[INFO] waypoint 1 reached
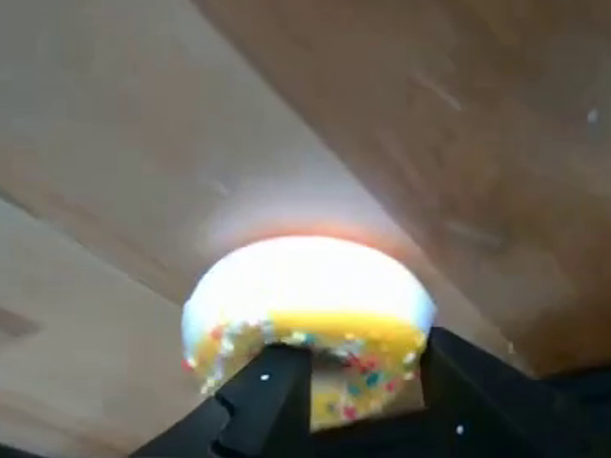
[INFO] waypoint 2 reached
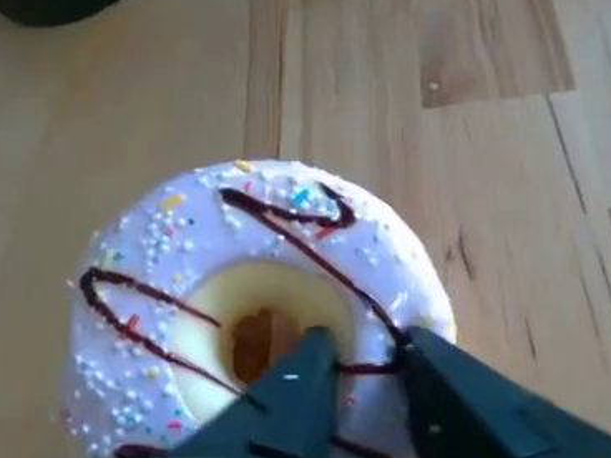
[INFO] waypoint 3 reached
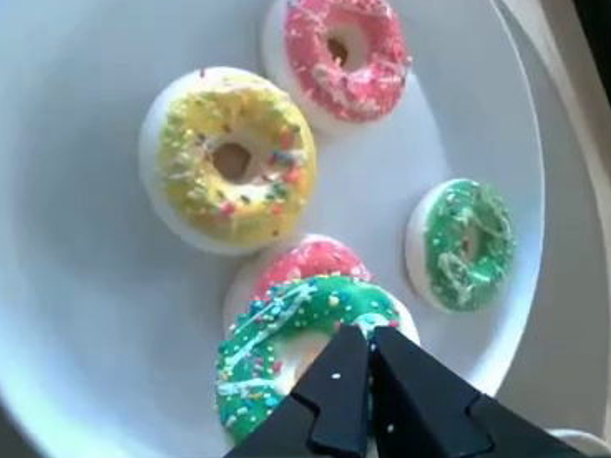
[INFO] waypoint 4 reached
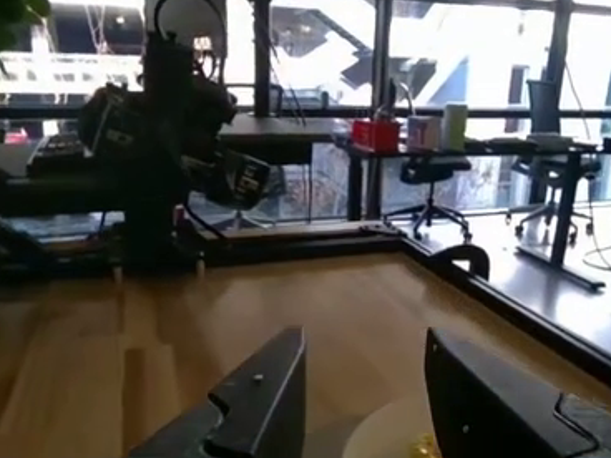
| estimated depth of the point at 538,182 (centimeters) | 363.9 |
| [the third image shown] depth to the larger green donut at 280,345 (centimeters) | 12.6 |
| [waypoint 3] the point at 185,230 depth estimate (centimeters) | 13.9 |
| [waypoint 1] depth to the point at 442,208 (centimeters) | 9.3 |
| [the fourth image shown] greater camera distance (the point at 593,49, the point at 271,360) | point at 593,49 |
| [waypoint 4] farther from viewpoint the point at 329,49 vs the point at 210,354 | point at 329,49 |
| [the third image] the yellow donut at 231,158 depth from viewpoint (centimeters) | 14.5 |
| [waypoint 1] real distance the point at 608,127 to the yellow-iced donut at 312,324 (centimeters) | 5.5 |
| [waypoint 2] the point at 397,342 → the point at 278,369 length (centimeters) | 2.7 |
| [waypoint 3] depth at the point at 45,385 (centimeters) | 12.4 |
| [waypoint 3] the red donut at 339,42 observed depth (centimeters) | 16.2 |
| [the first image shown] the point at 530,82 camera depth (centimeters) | 7.3 |
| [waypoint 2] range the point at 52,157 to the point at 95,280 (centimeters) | 10.1 |
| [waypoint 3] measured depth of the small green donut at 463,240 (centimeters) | 19.0 |
